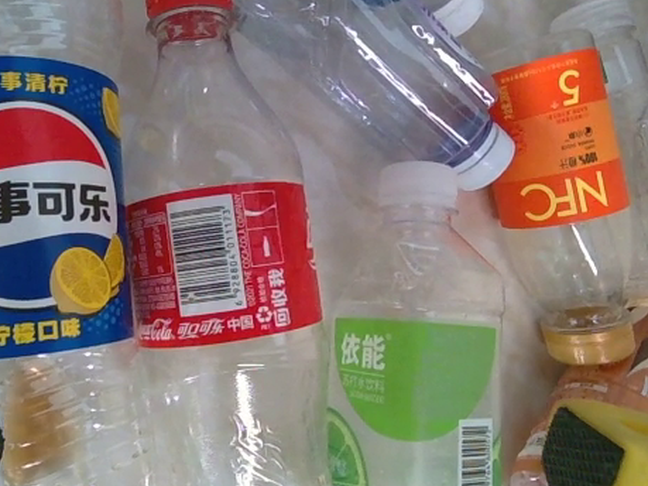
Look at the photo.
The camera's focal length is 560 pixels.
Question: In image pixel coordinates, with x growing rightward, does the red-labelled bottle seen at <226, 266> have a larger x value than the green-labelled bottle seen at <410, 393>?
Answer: no

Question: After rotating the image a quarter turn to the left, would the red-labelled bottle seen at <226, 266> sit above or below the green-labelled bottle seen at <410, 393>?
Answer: below

